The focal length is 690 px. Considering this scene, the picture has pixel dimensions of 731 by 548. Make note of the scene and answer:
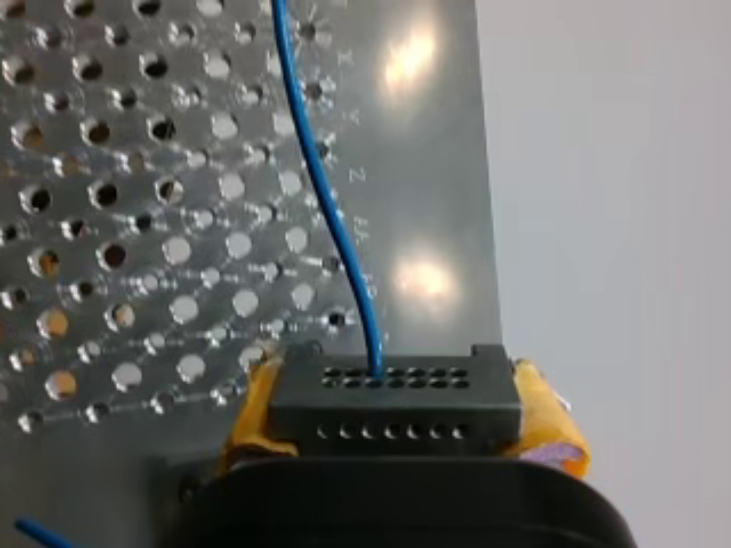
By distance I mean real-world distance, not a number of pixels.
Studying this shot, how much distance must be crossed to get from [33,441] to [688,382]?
0.25 meters

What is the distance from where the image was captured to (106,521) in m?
0.23

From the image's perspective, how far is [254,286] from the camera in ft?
0.77

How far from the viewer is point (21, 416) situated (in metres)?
0.22

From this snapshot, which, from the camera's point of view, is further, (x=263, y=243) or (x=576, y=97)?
(x=576, y=97)

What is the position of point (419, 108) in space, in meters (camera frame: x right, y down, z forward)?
(0.019, -0.059, 0.244)

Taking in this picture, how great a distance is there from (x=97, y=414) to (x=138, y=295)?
0.04 m

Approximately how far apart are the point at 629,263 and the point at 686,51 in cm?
8.9

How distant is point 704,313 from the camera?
28.7cm

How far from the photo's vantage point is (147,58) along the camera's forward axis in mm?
225

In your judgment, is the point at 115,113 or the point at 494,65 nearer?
the point at 115,113

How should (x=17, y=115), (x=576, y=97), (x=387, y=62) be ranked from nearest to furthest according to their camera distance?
1. (x=17, y=115)
2. (x=387, y=62)
3. (x=576, y=97)

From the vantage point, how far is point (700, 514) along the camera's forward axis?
0.966 feet

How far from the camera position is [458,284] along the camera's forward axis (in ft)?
0.82

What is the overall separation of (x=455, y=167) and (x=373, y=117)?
34mm

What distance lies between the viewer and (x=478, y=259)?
0.821ft

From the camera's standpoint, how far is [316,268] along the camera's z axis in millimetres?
238

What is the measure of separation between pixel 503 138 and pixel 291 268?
0.313 ft

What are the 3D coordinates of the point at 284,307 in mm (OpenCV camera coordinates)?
(-28, 11, 236)

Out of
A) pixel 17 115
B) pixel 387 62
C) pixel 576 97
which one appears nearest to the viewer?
pixel 17 115

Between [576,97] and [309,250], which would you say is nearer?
[309,250]

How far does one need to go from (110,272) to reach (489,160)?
14.0 cm

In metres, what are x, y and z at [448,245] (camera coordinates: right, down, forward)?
(0.030, -0.010, 0.248)
